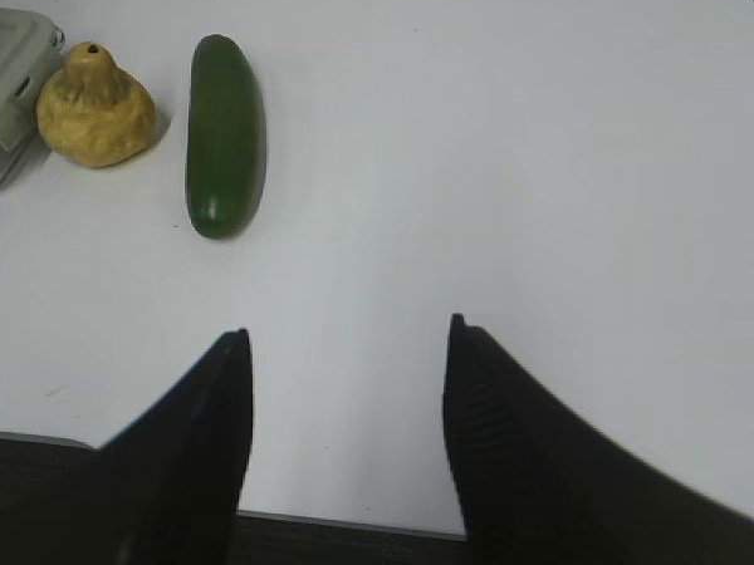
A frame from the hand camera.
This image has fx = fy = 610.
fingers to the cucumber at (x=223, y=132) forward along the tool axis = 0.300 m
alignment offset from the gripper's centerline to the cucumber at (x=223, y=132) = 0.077 m to the left / 0.029 m down
